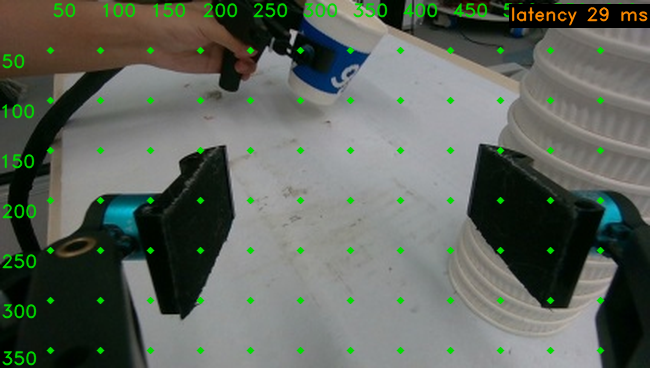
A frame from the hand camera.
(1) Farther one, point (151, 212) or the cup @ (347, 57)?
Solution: The cup @ (347, 57)
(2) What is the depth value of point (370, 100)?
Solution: Around 0.413 m
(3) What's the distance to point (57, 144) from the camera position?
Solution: Around 0.342 m
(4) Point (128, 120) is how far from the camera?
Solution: Around 0.377 m
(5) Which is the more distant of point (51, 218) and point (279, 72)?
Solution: Point (279, 72)
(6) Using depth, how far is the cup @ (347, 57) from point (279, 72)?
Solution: Around 0.186 m
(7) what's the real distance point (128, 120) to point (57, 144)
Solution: Around 0.071 m
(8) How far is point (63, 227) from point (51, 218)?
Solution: Around 0.019 m
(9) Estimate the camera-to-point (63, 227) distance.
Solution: Around 0.258 m
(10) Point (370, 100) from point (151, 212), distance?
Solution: Around 0.370 m
